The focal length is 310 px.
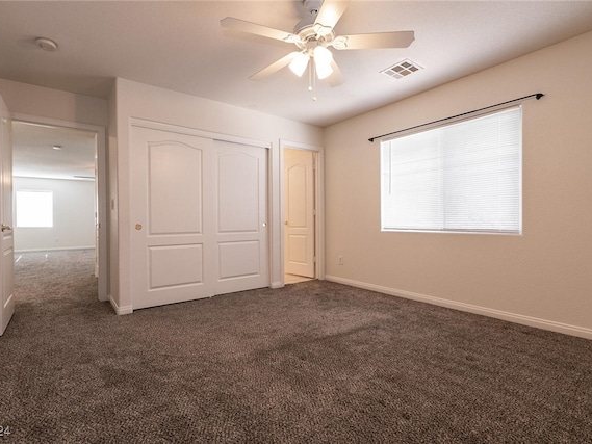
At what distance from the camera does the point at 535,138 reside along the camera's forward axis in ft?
9.69

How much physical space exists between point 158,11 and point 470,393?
127 inches

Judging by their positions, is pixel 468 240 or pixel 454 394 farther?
pixel 468 240

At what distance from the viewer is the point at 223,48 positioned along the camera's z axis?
276 cm

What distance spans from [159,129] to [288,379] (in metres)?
3.04

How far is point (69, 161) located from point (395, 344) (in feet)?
28.1

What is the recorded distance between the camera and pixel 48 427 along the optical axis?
1436 millimetres

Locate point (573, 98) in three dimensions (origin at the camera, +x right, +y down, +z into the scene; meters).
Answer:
(2.34, -1.05, 2.75)

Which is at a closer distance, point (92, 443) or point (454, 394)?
point (92, 443)

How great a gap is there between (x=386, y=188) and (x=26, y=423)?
4.10 meters

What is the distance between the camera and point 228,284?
4.18m

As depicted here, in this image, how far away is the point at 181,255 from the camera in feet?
12.3

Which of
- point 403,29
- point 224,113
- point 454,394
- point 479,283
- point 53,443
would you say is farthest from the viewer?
point 224,113

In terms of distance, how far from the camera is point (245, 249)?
4344mm

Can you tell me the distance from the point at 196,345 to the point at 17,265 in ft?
22.5

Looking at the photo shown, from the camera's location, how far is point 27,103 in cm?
336

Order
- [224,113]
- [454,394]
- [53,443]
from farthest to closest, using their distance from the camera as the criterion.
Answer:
[224,113], [454,394], [53,443]

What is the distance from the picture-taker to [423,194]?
3950 mm

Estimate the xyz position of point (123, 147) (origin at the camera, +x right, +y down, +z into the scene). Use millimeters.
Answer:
(-1853, -801, 3301)

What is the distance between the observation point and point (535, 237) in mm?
2958

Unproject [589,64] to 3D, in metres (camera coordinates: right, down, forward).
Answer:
(2.40, -1.29, 2.67)

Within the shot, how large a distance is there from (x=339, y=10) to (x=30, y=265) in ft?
26.8
